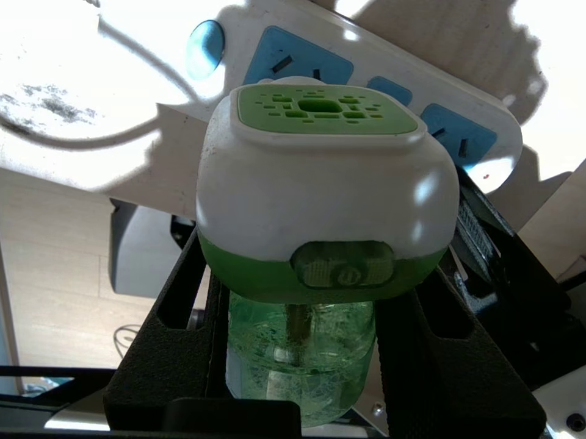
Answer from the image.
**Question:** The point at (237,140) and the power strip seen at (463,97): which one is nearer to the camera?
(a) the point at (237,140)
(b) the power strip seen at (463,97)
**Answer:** a

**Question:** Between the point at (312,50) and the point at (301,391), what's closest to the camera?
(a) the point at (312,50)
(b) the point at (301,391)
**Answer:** b

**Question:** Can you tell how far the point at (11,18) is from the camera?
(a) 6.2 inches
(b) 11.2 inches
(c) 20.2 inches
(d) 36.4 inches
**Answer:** a

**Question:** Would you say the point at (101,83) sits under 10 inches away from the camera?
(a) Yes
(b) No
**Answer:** a

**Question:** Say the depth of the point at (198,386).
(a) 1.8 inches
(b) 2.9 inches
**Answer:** b

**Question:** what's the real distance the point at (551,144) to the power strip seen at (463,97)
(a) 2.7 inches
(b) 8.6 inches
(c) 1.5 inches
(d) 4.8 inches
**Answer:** a

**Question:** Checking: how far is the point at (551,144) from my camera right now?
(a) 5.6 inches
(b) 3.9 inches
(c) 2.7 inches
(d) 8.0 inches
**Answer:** d

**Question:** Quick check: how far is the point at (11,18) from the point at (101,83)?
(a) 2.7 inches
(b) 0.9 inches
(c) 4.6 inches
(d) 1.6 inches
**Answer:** d

